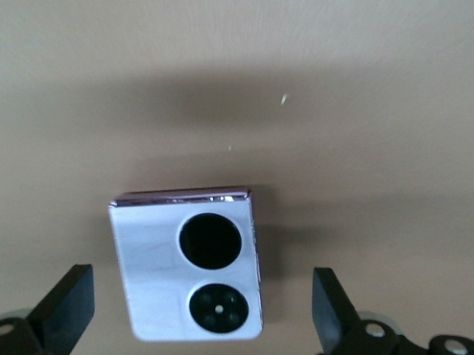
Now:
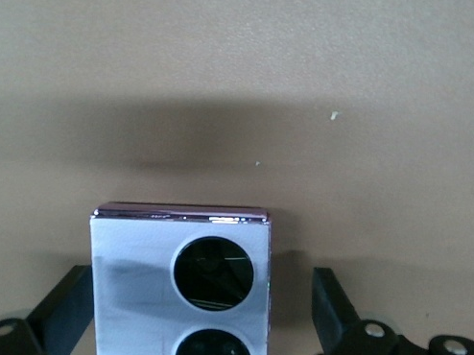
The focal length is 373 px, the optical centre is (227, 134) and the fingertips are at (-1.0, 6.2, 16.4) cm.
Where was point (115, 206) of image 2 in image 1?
[128, 196]
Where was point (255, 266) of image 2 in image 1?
[242, 232]
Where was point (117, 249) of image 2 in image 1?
[133, 230]
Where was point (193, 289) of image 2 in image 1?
[196, 254]
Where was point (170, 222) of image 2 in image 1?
[171, 205]
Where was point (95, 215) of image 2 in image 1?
[113, 205]
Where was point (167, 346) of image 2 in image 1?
[182, 299]
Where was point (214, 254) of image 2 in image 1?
[209, 226]
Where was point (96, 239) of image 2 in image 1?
[116, 223]
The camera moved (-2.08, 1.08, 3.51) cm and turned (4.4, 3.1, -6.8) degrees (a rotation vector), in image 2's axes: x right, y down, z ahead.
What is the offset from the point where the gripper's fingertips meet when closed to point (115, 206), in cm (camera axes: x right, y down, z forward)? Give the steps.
In image 1: (128, 196)
Lens distortion: small
Corrected for the turn = (128, 196) rotated by (-4.4, -3.1, 6.8) degrees = (96, 213)
Parallax in x = 96 - 115 = -19 px
Pixels from centre = 96 - 227 = -131 px
Depth = (focal length * move right - pixels from centre * move ahead) / parallax = (373 * (-2.08) - (-131) * 3.51) / (-19) = (-775.84 - (-459.81)) / (-19) = -316.03 / (-19) = 16.6 cm
Right of the camera = (x - centre x) * depth / focal length = (115 - 227) * 16.6 / 373 = -5.0 cm
Down from the camera = (y - centre y) * depth / focal length = (206 - 134) * 16.6 / 373 = 3.2 cm
From the fingertips = (right, down, depth) - fingertips = (-5.0, 3.2, 16.6) - (-1.0, 6.2, 16.4) = (-4.0, -3.0, 0.2) cm
Between the fingers? no
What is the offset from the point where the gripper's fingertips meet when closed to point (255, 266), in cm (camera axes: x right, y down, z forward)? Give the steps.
In image 1: (242, 232)
Lens distortion: small
Corrected for the turn = (242, 232) rotated by (-4.4, -3.1, 6.8) degrees = (208, 263)
Parallax in x = 208 - 255 = -47 px
Pixels from centre = 208 - 227 = -19 px
Depth = (focal length * move right - pixels from centre * move ahead) / parallax = (373 * (-2.08) - (-19) * 3.51) / (-47) = (-775.84 - (-66.69)) / (-47) = -709.15 / (-47) = 15.1 cm
Right of the camera = (x - centre x) * depth / focal length = (255 - 227) * 15.1 / 373 = 1.1 cm
Down from the camera = (y - centre y) * depth / focal length = (266 - 134) * 15.1 / 373 = 5.3 cm
From the fingertips = (right, down, depth) - fingertips = (1.1, 5.3, 15.1) - (-1.0, 6.2, 16.4) = (2.1, -0.9, -1.3) cm
Between the fingers? maybe
